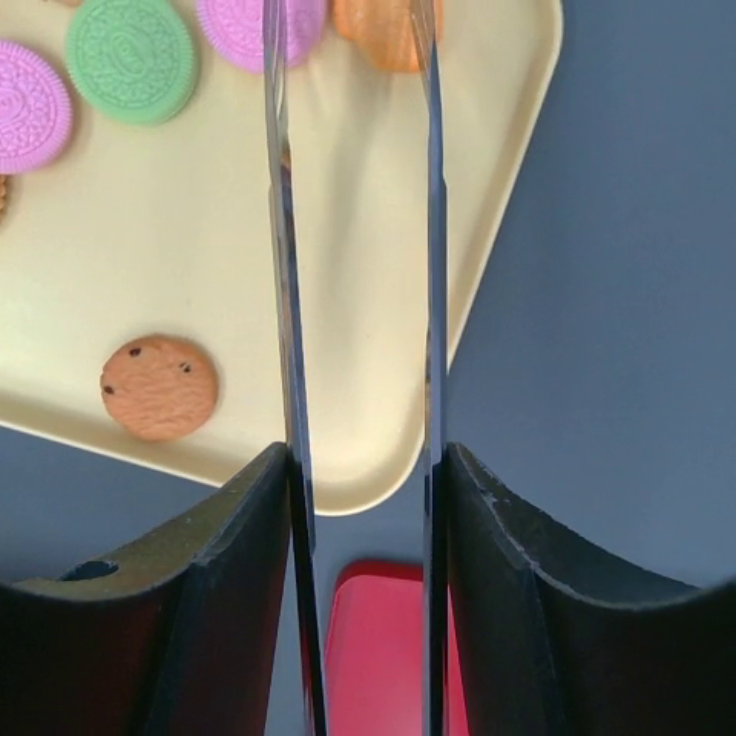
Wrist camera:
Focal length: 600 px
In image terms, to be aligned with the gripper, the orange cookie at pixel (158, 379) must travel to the right.
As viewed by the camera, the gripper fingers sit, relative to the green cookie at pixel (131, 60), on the right.
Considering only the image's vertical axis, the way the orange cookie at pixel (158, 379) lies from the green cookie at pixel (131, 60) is down.
